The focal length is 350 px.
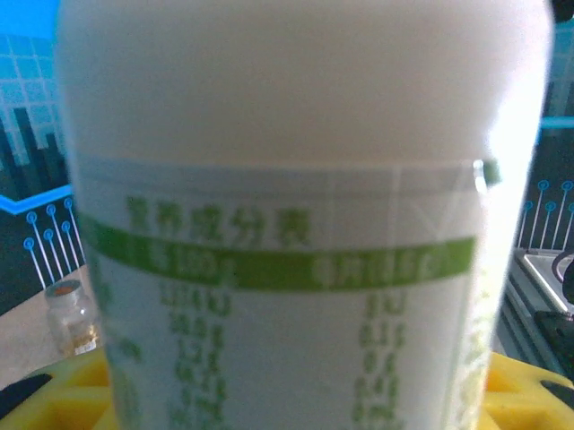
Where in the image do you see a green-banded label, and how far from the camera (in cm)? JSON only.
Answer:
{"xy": [296, 260], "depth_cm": 4.1}

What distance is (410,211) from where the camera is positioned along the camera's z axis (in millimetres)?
42

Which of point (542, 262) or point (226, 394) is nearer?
point (226, 394)

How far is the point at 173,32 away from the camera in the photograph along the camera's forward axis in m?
0.04

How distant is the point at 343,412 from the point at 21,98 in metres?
0.69

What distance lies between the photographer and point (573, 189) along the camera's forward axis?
59.2 cm

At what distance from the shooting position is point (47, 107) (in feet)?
1.92

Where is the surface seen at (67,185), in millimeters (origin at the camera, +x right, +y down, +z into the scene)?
(-401, -52, 632)

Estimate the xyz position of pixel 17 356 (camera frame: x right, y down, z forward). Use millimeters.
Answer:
(-346, 182, 443)

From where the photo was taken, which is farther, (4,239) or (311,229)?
(4,239)

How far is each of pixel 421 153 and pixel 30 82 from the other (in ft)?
2.30

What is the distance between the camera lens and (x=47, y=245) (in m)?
0.60

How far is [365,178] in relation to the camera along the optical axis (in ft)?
0.14

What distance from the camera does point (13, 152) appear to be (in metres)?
0.54

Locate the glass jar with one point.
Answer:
[70, 313]

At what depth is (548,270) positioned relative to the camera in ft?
1.88

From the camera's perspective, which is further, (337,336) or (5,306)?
(5,306)
